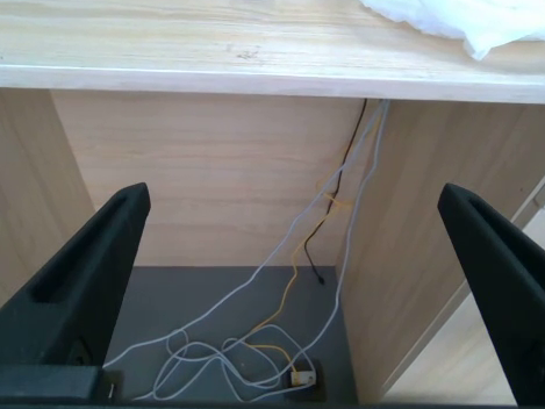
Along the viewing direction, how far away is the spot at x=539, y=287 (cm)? approximately 9.1cm
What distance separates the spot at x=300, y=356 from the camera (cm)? approximately 117.6cm
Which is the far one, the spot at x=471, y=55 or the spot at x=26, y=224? the spot at x=26, y=224
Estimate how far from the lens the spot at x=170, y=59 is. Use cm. approximately 33.5cm
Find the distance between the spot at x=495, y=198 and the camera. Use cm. approximately 54.7cm
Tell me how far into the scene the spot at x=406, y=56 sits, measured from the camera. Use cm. approximately 37.5cm
